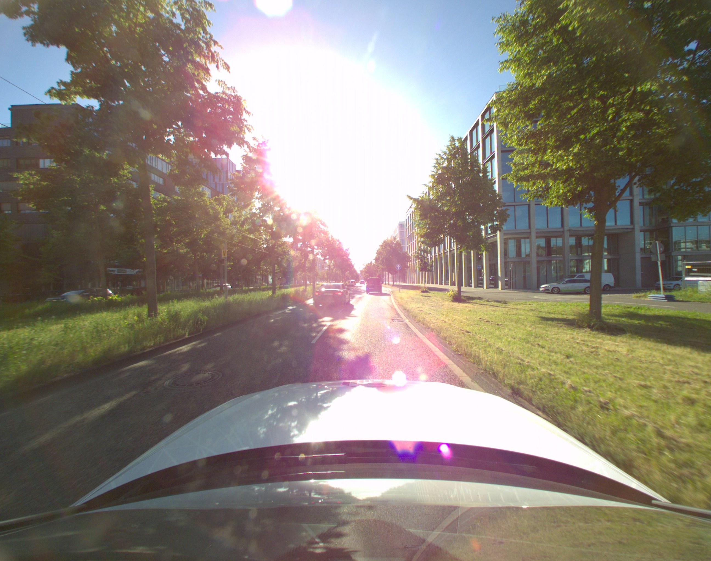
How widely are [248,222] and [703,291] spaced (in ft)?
80.1

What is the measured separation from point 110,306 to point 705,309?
27.8 metres

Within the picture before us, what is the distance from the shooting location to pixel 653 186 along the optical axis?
6.53 m

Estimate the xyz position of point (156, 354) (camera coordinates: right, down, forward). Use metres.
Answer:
(-4.26, 1.55, 5.55)

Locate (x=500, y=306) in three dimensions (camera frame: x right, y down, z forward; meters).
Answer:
(6.89, 1.35, 13.13)

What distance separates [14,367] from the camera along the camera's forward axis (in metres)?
3.54

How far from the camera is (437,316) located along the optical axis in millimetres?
9141

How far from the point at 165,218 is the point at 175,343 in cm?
2363

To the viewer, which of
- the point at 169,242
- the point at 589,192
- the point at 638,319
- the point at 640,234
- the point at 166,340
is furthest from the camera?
the point at 640,234

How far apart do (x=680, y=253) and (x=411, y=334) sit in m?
44.0

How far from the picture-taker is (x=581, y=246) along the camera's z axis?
3572 cm

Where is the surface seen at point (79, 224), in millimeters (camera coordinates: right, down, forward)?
(-16693, -3208, 15818)

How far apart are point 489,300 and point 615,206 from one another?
975 cm

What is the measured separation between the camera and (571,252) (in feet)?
106

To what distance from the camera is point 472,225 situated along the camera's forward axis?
49.9 feet

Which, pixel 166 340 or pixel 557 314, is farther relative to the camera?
pixel 557 314

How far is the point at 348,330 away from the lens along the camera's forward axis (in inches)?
320

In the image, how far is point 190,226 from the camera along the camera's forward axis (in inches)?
971

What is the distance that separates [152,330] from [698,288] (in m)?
24.2

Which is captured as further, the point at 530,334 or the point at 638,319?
the point at 638,319

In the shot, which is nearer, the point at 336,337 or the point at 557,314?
the point at 336,337

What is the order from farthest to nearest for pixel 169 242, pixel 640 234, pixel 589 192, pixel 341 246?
pixel 341 246
pixel 640 234
pixel 169 242
pixel 589 192

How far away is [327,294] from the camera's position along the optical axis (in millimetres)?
13805
